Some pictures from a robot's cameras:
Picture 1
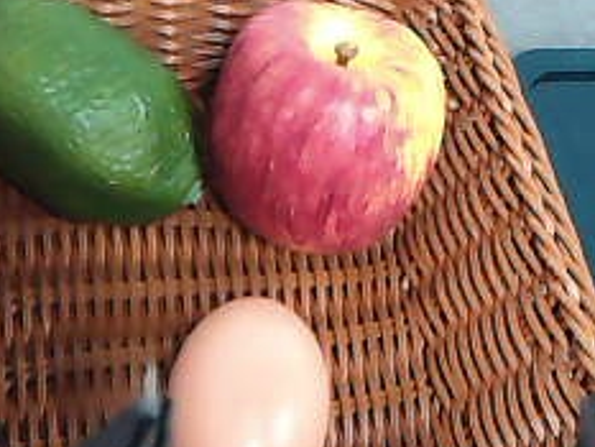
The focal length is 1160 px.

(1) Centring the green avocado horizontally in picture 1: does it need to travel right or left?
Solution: right
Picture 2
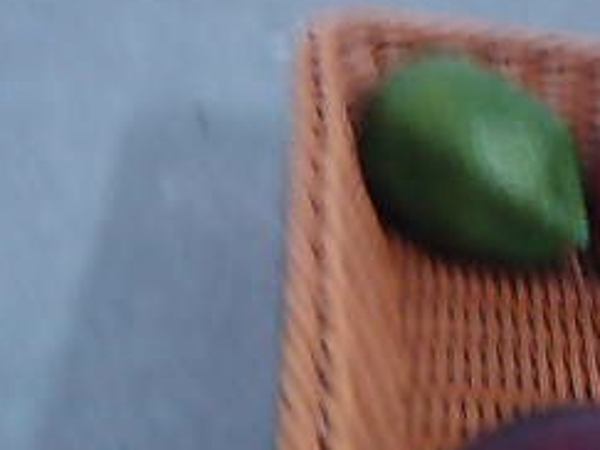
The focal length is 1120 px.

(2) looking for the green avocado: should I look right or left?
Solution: right
